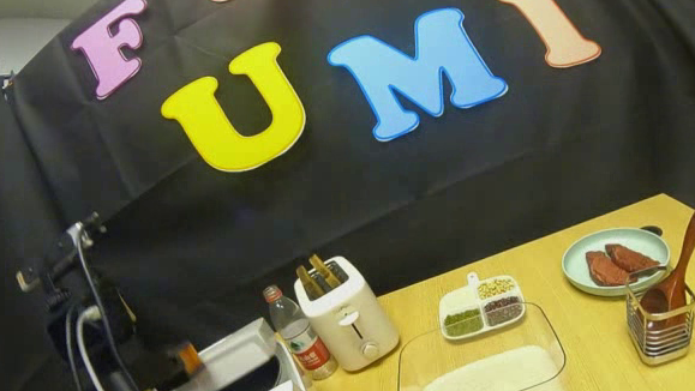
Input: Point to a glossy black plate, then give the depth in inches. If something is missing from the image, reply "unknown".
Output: unknown
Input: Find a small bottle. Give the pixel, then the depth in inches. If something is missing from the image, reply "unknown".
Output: (300, 335), 25 in
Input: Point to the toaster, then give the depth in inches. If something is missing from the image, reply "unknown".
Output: (347, 317), 24 in
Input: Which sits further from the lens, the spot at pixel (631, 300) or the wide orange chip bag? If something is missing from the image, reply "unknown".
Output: unknown
